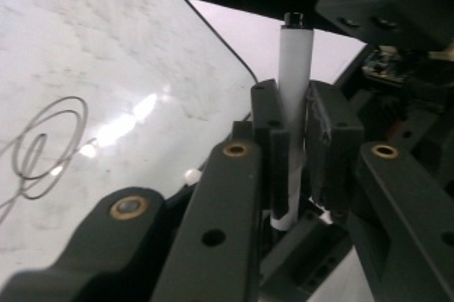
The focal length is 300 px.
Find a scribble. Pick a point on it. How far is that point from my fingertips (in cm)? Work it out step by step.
Where the fingertips would meet: pixel (286, 122), depth ≈ 10.8 cm
Scribble: pixel (24, 166), depth ≈ 16.1 cm
Ahead = object depth − fingertip depth = 16.1 − 10.8 = 5.3 cm
Right of the fingertips ≈ -13.8 cm
Down from the fingertips ≈ 2.1 cm
Total distance = √(ahead² + right² + down²) = √(5.3² + (-13.8)² + 2.1²) = 14.9 cm
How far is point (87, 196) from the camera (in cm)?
17.3
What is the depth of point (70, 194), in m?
0.169
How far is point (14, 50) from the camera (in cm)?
17.5
